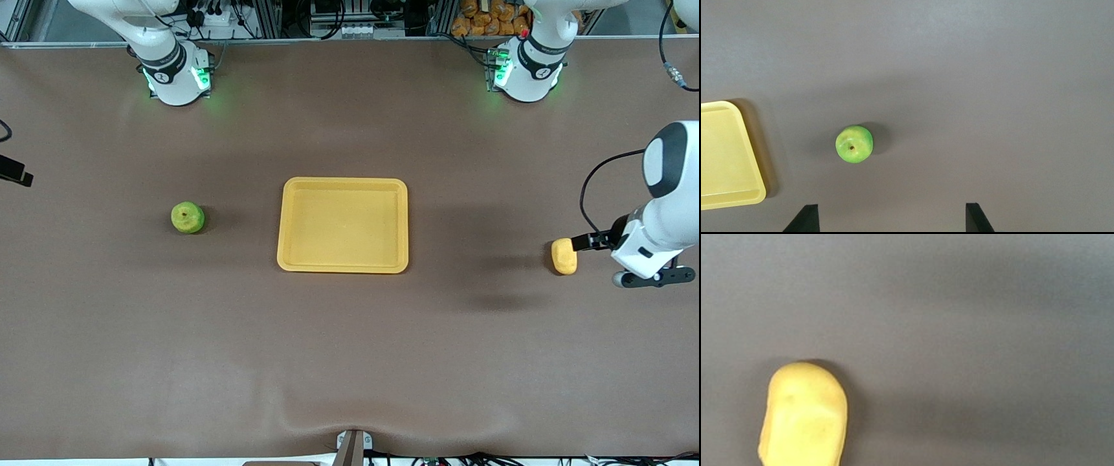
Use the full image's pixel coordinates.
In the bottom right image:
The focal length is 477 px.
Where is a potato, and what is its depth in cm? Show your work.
Pixel: (804, 429)
Edge pixels: (764, 422), (846, 436)
Size in pixels = sqrt((846 - 764)^2 + (436 - 422)^2) = 83 px
Actual size ≈ 5.3 cm
Distance = focal length * actual size / size in pixels = 477 * 5.3 / 83 = 30.5 cm
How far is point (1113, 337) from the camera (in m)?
0.31
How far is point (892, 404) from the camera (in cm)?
33.6
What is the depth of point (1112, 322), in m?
0.31
